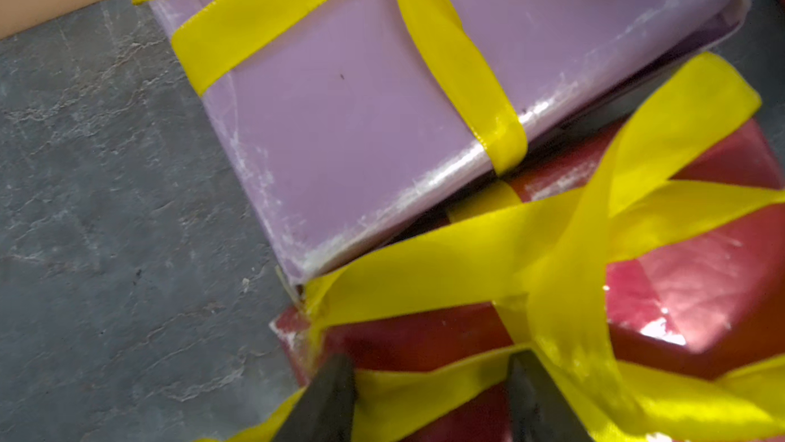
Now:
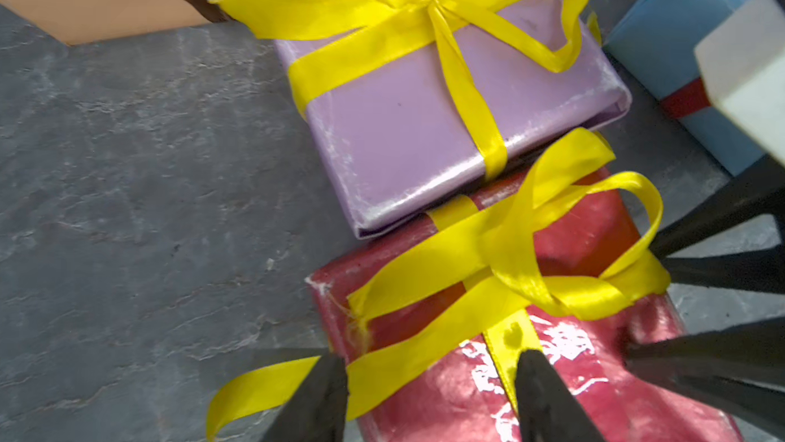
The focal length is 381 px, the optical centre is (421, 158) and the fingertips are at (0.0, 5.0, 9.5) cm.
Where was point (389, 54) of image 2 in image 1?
out of view
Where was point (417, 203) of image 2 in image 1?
[383, 235]
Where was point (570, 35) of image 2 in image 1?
out of view
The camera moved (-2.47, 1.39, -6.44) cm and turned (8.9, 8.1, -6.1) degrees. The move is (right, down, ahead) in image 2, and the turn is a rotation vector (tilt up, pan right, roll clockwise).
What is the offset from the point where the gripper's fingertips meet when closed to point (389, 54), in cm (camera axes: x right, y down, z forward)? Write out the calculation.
Same point in image 1: out of view, so can't triangulate
Depth by eye ≈ 16.6 cm
Right of the camera ≈ -1.4 cm
Down from the camera ≈ -4.3 cm
Offset = (right, down, depth) - fingertips = (-1.4, -4.3, 16.6) - (0.0, 5.0, 9.5) = (-1.4, -9.3, 7.1) cm
Is that point where the fingertips would close? no
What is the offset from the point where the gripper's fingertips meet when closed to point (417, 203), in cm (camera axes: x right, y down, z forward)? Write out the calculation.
Same point in image 1: (383, 235)
Lens distortion: small
Corrected for the turn = (383, 235) rotated by (-8.9, -8.1, 6.1) degrees = (312, 294)
Disparity in x = 312 - 417 = -105 px
Pixels from centre = 312 - 421 = -109 px
Depth = (focal length · move right - pixels from centre · move ahead) / disparity = (381 · (-2.47) - (-109) · (-6.44)) / (-105) = (-941.07 - 701.96) / (-105) = -1643.03 / (-105) = 15.6 cm
Right of the camera = (x - centre x) · depth / focal length = (417 - 421) · 15.6 / 381 = -0.2 cm
Down from the camera = (y - centre y) · depth / focal length = (203 - 158) · 15.6 / 381 = 1.8 cm
Offset = (right, down, depth) - fingertips = (-0.2, 1.8, 15.6) - (0.0, 5.0, 9.5) = (-0.2, -3.2, 6.1) cm
Is that point where the fingertips would close? no
